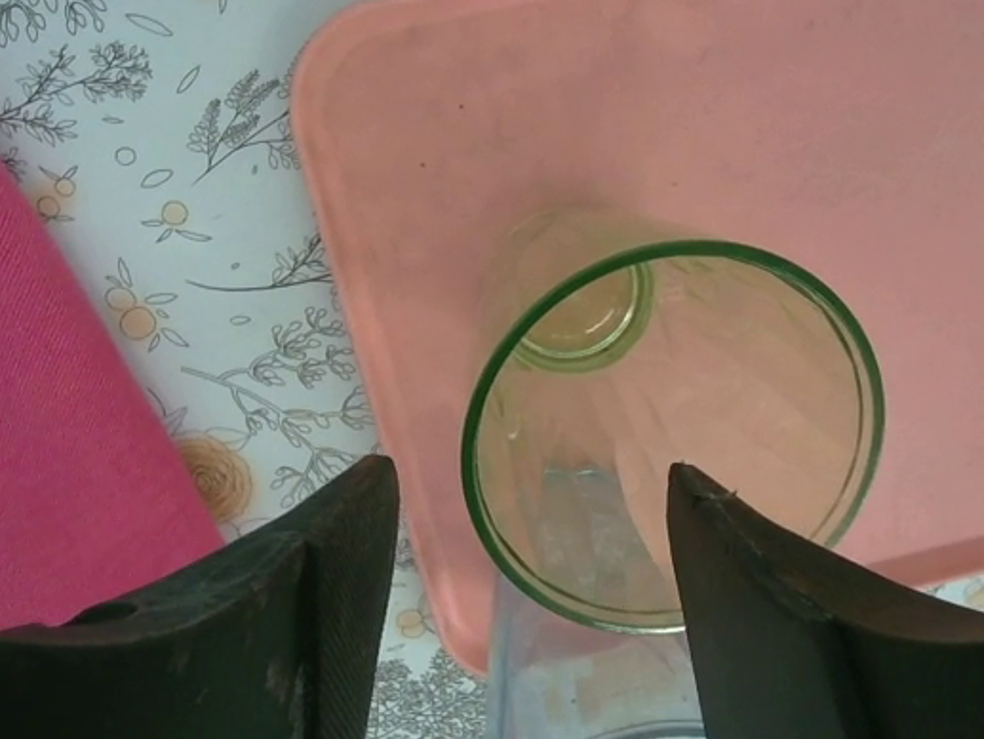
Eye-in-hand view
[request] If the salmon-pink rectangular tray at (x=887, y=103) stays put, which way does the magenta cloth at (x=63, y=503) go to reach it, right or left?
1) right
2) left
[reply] 1
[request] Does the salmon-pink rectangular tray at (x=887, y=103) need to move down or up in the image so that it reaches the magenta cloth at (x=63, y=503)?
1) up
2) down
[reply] 2
